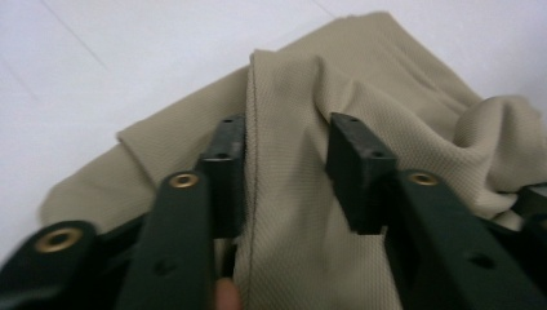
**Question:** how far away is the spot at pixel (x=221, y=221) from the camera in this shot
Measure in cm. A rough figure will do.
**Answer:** 7 cm

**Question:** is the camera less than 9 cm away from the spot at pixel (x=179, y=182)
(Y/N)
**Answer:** Y

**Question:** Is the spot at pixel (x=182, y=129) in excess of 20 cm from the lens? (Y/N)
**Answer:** N

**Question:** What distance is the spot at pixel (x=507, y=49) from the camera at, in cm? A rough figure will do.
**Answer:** 19 cm

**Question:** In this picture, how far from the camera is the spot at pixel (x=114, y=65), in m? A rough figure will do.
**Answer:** 0.13 m

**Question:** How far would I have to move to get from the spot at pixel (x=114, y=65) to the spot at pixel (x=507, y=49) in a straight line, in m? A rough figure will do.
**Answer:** 0.24 m

